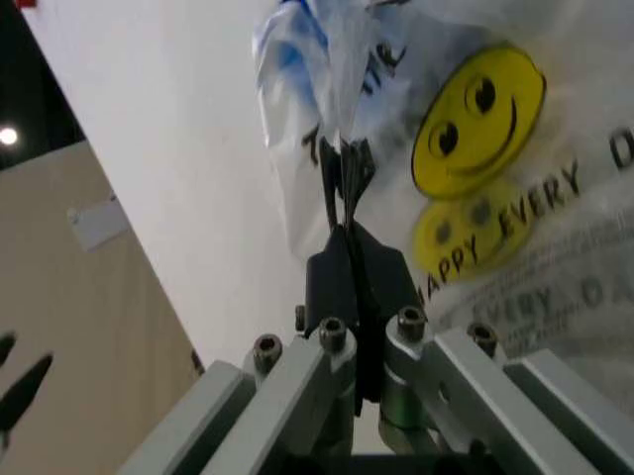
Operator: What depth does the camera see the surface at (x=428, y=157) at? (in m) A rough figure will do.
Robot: ~0.26 m
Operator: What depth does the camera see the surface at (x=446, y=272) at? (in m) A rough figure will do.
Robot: ~0.28 m
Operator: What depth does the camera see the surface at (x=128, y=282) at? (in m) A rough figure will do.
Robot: ~2.04 m
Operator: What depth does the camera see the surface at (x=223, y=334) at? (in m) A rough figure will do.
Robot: ~0.71 m
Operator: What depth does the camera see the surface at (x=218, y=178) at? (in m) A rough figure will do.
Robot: ~0.54 m
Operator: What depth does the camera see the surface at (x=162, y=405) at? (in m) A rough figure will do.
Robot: ~1.93 m
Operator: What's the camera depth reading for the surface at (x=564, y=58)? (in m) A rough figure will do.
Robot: ~0.17 m
